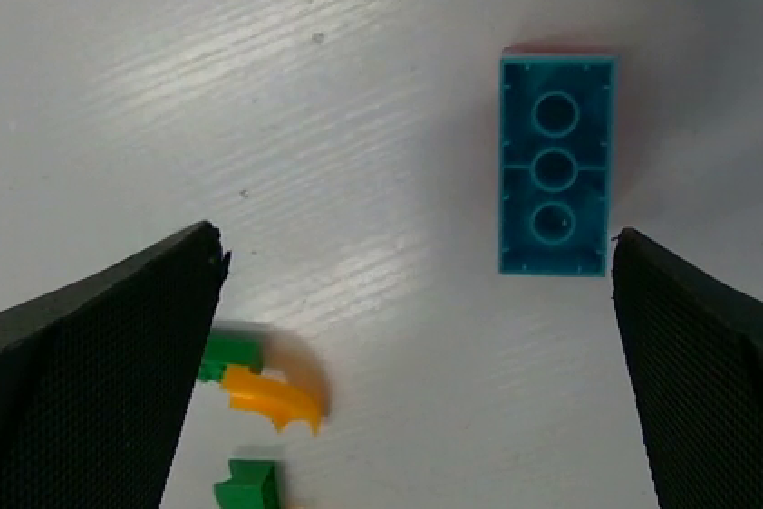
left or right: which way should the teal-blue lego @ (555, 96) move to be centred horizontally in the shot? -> Left
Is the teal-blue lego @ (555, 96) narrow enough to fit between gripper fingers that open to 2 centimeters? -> Nope
